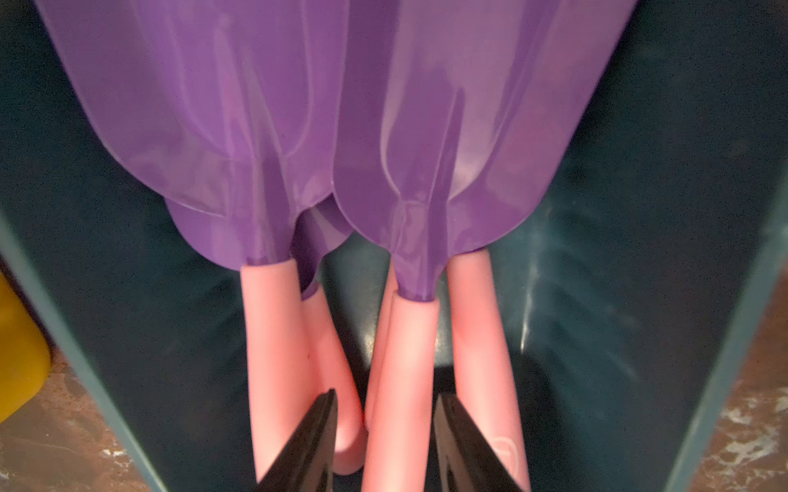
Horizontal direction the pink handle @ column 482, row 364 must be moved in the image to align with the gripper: left.
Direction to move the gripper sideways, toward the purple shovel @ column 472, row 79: right.
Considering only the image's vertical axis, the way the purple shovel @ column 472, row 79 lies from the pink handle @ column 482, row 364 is up.
